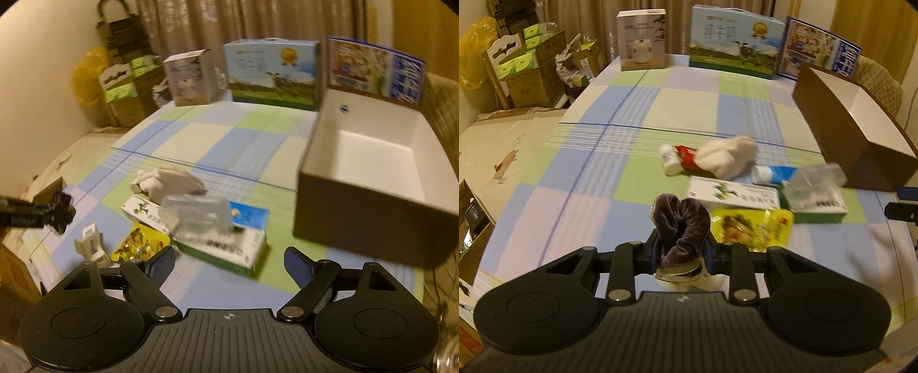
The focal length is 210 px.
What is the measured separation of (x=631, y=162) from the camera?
0.344 m

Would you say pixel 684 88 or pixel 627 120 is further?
pixel 684 88

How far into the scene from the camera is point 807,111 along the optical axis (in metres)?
0.449

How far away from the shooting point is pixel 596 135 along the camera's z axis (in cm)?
38.6

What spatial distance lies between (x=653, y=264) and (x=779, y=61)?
75.4 centimetres

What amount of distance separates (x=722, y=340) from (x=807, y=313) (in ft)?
0.087

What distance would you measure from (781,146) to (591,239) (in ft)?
1.233

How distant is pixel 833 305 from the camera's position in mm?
46

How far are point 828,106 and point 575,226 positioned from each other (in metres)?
0.513

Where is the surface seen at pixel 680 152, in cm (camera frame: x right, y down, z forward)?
(-0.4, -4.6, 33.2)

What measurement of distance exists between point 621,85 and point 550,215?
0.391 m

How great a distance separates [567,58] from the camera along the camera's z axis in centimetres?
88.3

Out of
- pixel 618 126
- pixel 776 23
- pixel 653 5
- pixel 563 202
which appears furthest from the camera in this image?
pixel 653 5

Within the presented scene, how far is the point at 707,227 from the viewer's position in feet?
0.449

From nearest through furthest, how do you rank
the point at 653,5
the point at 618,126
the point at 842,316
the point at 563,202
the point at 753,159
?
the point at 842,316
the point at 563,202
the point at 753,159
the point at 618,126
the point at 653,5

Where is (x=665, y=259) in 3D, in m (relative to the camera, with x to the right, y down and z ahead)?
(-0.011, 0.048, 0.127)

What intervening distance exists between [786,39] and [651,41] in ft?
1.412

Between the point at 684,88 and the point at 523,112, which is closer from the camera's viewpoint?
the point at 684,88

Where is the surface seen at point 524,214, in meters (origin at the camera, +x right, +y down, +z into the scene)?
(-0.248, 0.050, 0.264)

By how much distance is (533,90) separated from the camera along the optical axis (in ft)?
2.875

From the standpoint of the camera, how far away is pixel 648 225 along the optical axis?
10.81 inches

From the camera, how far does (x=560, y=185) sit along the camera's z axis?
1.004ft

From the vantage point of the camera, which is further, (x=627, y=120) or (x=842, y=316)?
(x=627, y=120)
